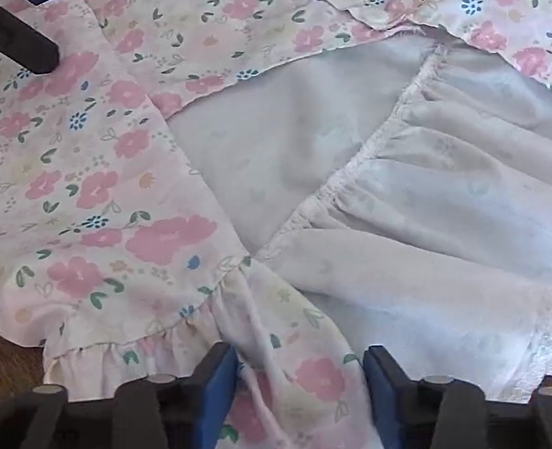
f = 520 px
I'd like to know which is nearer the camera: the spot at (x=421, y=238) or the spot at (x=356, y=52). The spot at (x=421, y=238)
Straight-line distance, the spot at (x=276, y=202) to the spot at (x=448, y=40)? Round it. About 12 centimeters
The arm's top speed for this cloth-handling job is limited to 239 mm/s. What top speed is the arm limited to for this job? 239 mm/s
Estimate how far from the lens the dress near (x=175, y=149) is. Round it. About 21 centimeters
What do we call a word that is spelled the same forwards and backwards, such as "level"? A word that reads the same in both directions is called a palindrome.
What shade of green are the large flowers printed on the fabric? The large printed flowers are pink, not green.
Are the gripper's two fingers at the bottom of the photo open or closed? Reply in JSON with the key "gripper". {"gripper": "open"}
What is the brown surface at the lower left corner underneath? Under the floral fabric
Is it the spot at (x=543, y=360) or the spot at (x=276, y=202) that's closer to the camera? The spot at (x=543, y=360)
